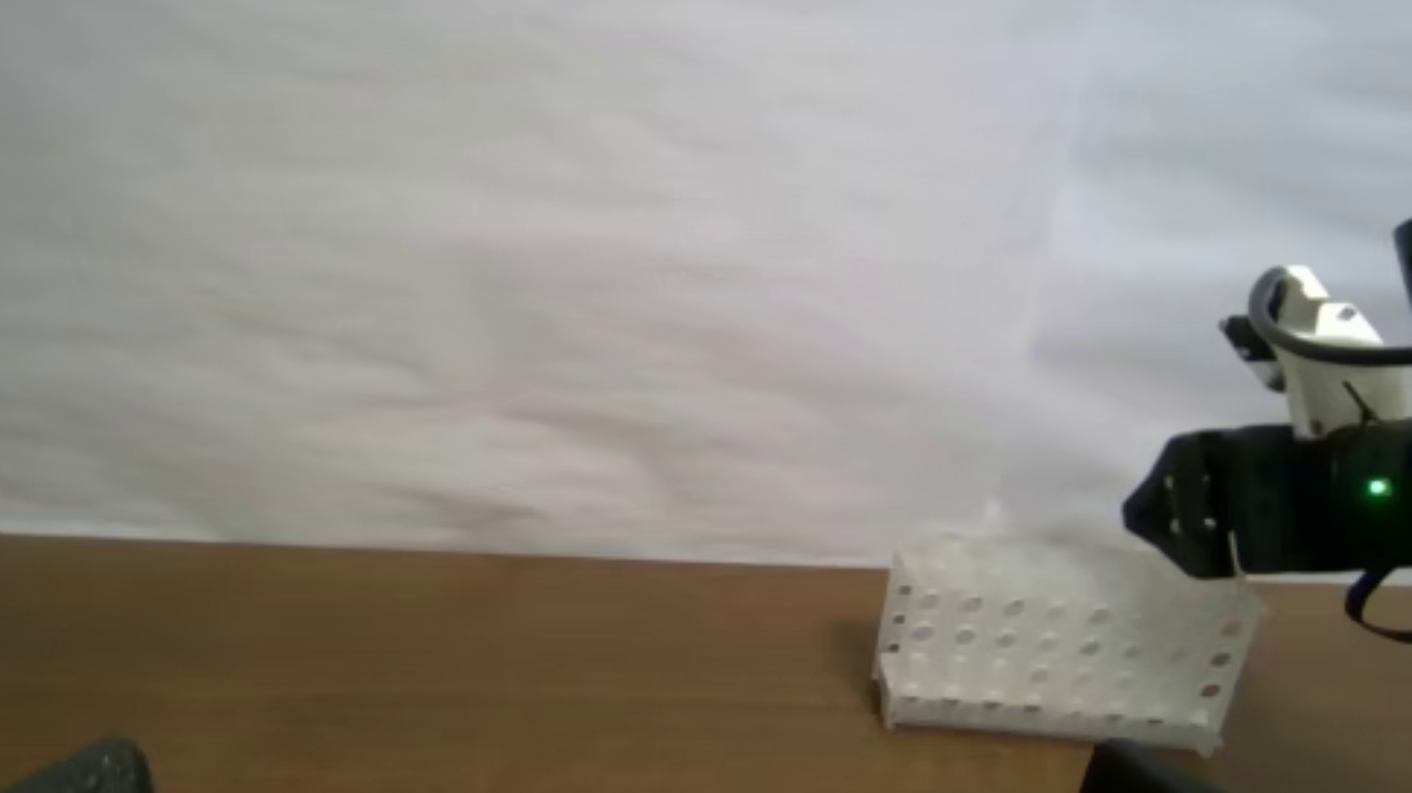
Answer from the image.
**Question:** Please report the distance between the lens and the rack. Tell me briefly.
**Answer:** Looking through the camera, the rack is about 50.0 cm away.

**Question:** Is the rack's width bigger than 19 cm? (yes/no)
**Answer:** no

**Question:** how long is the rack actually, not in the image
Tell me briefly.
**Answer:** The real-world length of the rack comes to approximately 19.2 cm.

